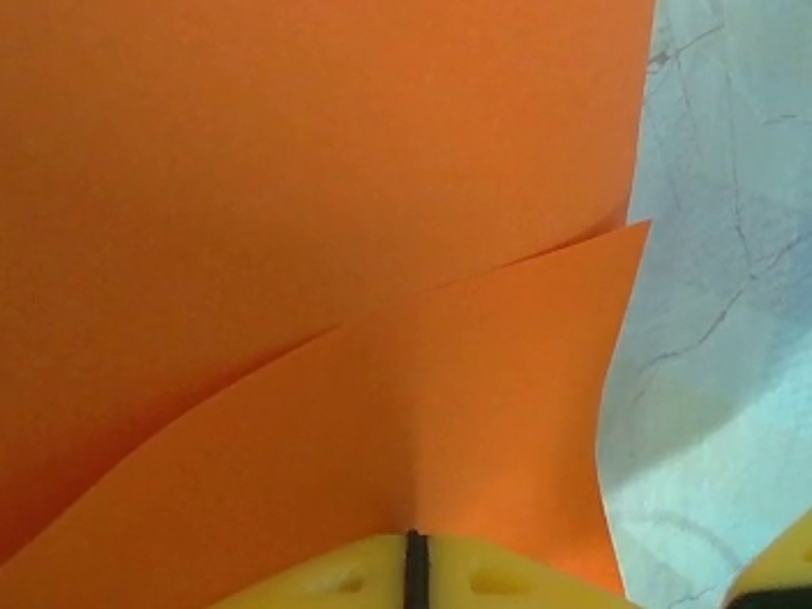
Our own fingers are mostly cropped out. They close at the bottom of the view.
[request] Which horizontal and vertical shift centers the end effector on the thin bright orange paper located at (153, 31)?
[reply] 1.7 centimeters left / 6.0 centimeters up
